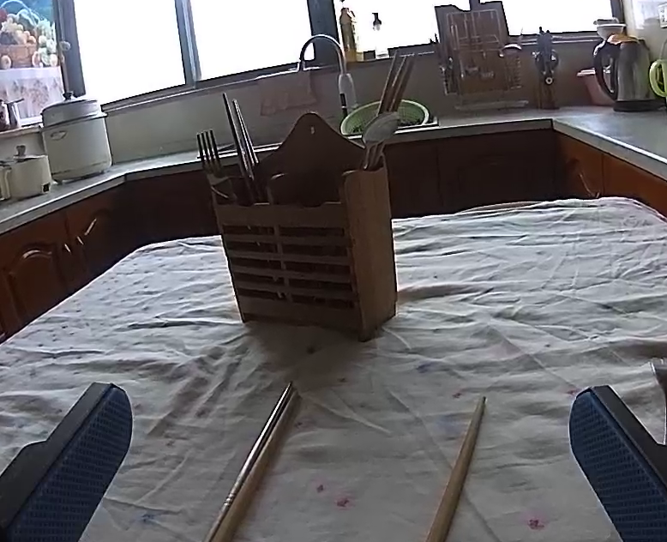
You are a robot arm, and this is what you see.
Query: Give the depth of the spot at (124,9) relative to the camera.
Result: Around 2.28 m
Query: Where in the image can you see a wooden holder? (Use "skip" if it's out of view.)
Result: (309,257)
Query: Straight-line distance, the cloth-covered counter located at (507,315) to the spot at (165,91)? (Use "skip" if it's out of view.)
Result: Around 2.31 m
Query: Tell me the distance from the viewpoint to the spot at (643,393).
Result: Around 0.29 m
